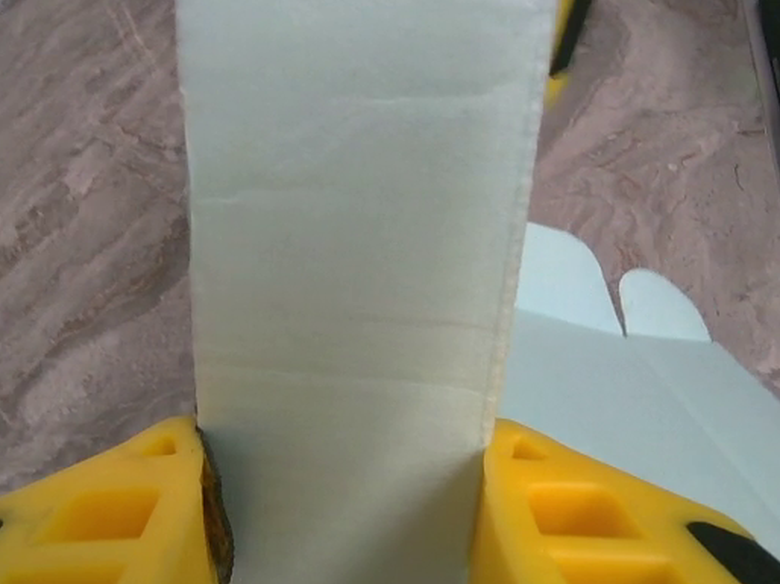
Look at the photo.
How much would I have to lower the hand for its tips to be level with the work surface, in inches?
8.2 in
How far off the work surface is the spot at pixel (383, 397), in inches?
9.1 in
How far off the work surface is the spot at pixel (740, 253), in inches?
0.0 in
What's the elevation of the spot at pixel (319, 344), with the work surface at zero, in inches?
9.3 in
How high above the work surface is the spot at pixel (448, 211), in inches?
9.8 in
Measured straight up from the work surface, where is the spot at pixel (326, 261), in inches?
9.7 in
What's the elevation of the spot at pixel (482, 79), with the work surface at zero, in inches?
10.2 in
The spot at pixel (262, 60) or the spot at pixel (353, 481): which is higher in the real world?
The spot at pixel (262, 60)
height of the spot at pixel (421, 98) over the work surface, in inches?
10.2 in
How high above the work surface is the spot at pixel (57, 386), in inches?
0.0 in
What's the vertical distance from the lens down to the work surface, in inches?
11.9 in
